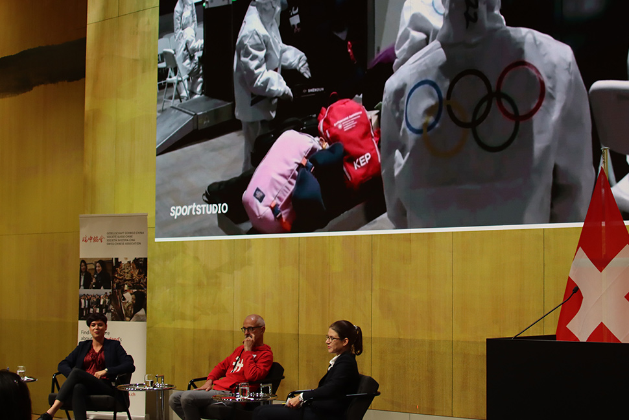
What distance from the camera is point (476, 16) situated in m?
5.93

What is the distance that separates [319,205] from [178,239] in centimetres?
167

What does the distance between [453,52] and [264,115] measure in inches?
75.1

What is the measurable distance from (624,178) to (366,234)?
6.72 feet

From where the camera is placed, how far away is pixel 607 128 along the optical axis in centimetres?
533

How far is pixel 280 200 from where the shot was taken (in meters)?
6.99

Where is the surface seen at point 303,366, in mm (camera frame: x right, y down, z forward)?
(-90, 1316, 6757)

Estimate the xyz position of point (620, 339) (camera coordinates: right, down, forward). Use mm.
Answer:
(1121, 472, 2911)

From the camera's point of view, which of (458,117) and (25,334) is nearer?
(458,117)

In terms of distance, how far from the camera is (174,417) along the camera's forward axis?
7.81 metres

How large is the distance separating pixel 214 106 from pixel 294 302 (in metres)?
1.99

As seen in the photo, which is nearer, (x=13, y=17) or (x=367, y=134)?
(x=367, y=134)

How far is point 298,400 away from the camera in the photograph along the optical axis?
5.09 m

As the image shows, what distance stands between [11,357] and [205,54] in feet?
15.7

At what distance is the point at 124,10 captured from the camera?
8.33m

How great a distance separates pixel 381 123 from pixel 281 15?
151 cm

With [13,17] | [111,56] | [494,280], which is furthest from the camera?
[13,17]

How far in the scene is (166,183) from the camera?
7805 mm

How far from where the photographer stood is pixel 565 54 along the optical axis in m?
5.52

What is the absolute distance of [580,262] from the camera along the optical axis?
10.0ft

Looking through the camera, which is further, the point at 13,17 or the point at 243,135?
the point at 13,17

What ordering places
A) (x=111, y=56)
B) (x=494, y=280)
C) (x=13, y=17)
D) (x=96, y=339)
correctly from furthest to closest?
(x=13, y=17), (x=111, y=56), (x=96, y=339), (x=494, y=280)

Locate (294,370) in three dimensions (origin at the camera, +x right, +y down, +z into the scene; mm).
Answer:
(-168, 1360, 6817)
